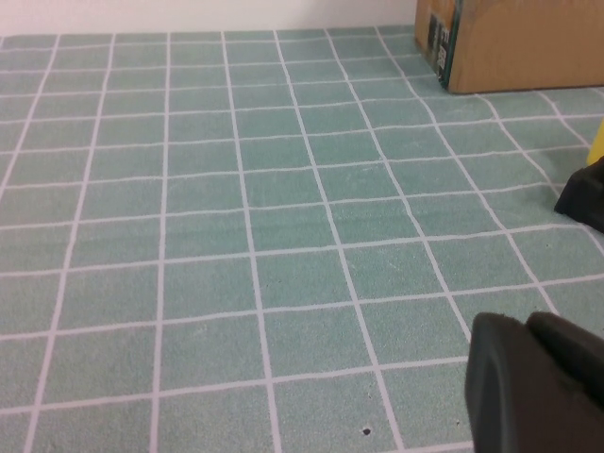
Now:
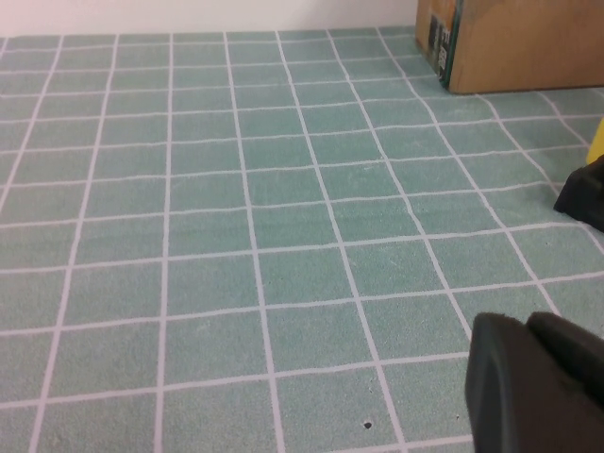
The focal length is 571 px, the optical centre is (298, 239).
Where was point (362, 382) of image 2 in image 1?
[361, 387]
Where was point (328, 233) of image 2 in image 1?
[327, 235]
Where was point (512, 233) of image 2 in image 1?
[513, 235]
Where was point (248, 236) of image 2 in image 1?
[246, 238]
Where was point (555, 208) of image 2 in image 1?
[555, 209]
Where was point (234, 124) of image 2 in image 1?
[231, 124]
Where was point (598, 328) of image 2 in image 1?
[600, 332]
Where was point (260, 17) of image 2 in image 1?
[257, 16]
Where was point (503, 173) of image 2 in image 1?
[503, 174]
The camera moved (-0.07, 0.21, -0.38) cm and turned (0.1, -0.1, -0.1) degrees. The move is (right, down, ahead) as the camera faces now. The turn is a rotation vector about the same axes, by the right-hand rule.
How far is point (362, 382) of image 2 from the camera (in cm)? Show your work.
Match in image 1: (361, 387)
Lens distortion: small
Corrected for the turn = (361, 387) rotated by (-0.1, 0.1, 0.1) degrees = (362, 388)
Shift in y = 388 - 382 = 6 px, too small to triangulate
Depth by eye ≈ 26.3 cm
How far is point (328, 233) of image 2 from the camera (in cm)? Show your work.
Match in image 1: (327, 235)
Lens distortion: small
Corrected for the turn = (327, 235) rotated by (-0.1, 0.1, 0.1) degrees = (328, 236)
Shift in y = 236 - 233 = 3 px, too small to triangulate
Depth by eye ≈ 34.0 cm
